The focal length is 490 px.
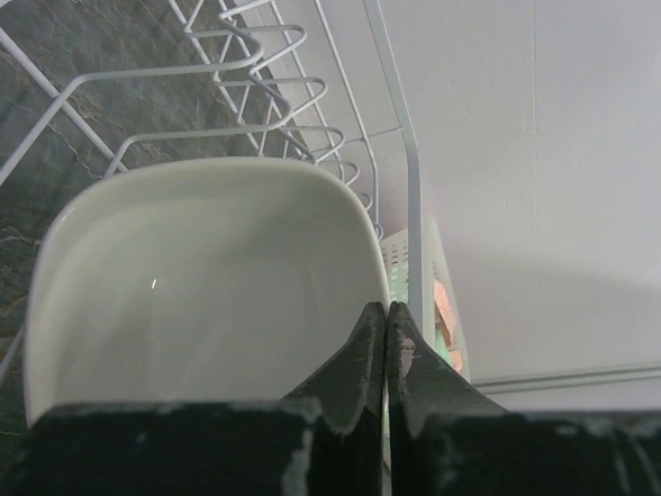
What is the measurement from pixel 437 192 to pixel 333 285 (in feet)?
1.478

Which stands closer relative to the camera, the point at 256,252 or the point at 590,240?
the point at 256,252

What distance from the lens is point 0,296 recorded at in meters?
0.182

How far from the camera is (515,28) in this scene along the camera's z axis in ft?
1.368

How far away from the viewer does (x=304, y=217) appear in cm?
16.8

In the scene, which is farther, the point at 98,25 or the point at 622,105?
the point at 622,105

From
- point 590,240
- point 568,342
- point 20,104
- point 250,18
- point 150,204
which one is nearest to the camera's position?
point 150,204

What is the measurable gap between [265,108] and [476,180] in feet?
0.906

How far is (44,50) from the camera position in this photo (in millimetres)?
216

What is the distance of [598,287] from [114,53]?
73.7 centimetres

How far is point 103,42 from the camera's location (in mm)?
250

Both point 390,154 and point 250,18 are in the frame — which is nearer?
point 250,18

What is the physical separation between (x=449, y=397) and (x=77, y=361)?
0.123 metres

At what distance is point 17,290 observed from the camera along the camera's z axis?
189 millimetres

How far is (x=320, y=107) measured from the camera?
504mm

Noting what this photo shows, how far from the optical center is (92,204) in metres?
0.155

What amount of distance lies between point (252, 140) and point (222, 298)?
228mm

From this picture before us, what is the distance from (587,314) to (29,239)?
831mm

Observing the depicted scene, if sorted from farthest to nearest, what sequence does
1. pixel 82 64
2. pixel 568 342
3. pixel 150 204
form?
1. pixel 568 342
2. pixel 82 64
3. pixel 150 204

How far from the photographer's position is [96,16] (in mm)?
248

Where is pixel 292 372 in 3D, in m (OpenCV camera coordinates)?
(-0.012, 0.043, 0.171)

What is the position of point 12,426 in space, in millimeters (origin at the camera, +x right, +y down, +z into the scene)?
(-107, 61, 179)

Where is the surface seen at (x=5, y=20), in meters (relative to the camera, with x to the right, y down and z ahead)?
(-0.122, -0.086, 0.201)
